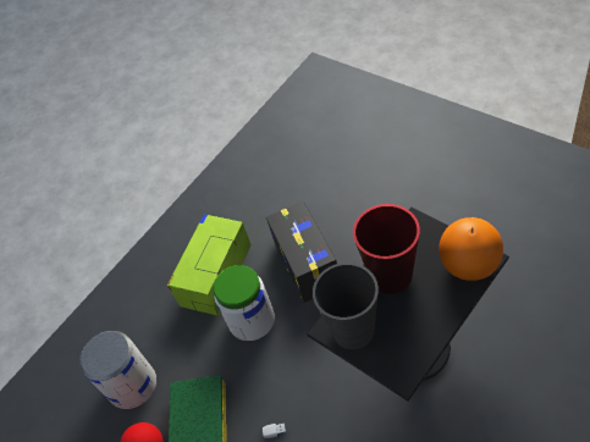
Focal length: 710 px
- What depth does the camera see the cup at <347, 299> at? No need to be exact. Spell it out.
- eighty-seven centimetres
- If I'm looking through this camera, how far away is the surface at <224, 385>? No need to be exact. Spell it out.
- one hundred two centimetres
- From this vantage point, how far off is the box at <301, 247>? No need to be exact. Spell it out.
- one hundred seven centimetres
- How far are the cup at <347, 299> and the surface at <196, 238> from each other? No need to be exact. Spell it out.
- thirty-four centimetres
